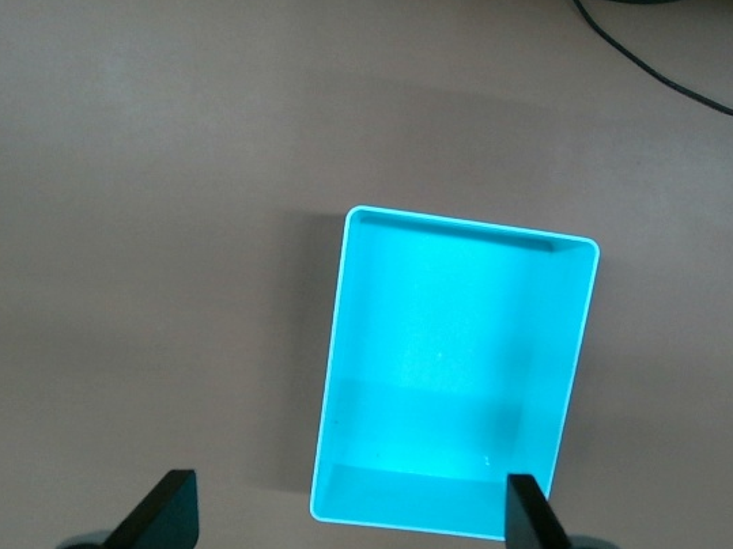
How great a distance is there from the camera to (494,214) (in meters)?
0.58

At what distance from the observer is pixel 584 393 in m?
0.61

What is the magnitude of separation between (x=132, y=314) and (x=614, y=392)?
22.39 inches

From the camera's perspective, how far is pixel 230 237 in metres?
0.59

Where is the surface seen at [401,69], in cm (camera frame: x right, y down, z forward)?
(3.8, -21.8, 56.5)

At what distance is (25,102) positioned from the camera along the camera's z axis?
22.57 inches

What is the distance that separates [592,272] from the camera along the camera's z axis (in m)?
0.47

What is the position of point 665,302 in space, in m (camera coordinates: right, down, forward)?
(0.350, 0.032, 0.597)

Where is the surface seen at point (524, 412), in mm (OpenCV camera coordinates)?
(187, 163, 609)

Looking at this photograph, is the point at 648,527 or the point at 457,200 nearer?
the point at 457,200

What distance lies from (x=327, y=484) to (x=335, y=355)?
0.17 meters

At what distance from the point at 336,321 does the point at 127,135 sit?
31.0 centimetres

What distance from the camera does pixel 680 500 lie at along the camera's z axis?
63.0 cm

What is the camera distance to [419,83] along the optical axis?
0.57 meters

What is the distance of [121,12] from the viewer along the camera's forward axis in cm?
56.0

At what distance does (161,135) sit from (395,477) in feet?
1.53

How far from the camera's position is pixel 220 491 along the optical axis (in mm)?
633

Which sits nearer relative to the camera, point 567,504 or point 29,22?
point 29,22

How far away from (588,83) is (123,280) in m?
0.56

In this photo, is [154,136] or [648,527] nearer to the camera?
[154,136]

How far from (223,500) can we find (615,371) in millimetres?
496
